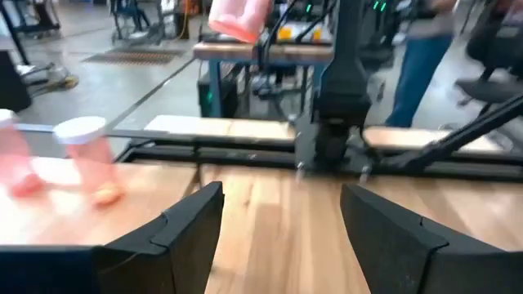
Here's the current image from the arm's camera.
The left-right offset of the pink bottle at (20,180) with respect to the end effector is nineteen centimetres to the left.
The red-pink medicine bottle at (80,131) lies ahead of the gripper tips, along the gripper axis, by seven centimetres.
Compared with the jaws, the red-pink medicine bottle at (80,131) is off to the left.
